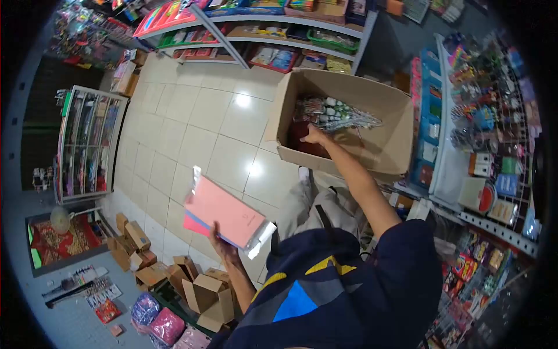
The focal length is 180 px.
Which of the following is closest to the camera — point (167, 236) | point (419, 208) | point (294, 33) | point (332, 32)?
point (419, 208)

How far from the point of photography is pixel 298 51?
114.0 cm

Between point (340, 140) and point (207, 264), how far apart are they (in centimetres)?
164.0

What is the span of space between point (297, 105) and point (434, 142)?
2.345 feet

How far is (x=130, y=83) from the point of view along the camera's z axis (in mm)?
1617

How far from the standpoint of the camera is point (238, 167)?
1.498m

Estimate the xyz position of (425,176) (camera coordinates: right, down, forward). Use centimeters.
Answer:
(70.9, -0.5, 61.1)

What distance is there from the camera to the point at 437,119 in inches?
22.98

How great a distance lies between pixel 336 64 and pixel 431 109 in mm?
735

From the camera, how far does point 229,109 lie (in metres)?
1.508

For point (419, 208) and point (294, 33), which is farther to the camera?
point (294, 33)

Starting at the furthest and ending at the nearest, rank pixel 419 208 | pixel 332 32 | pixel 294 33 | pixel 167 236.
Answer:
pixel 167 236 → pixel 294 33 → pixel 332 32 → pixel 419 208

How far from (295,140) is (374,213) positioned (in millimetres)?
593

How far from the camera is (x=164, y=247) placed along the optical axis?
5.480 ft

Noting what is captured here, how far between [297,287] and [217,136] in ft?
4.828

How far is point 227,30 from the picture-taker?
890mm

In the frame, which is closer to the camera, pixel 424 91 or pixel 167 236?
pixel 424 91

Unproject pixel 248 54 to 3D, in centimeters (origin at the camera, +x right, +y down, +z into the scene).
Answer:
(-21.3, -105.0, 126.2)

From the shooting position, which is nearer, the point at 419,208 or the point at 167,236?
the point at 419,208

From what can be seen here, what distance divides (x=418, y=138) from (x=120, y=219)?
10.313 feet

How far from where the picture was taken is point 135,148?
1.764 metres

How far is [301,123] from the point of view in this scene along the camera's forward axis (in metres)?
0.821

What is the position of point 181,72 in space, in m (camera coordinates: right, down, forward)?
(-0.999, -1.145, 1.524)
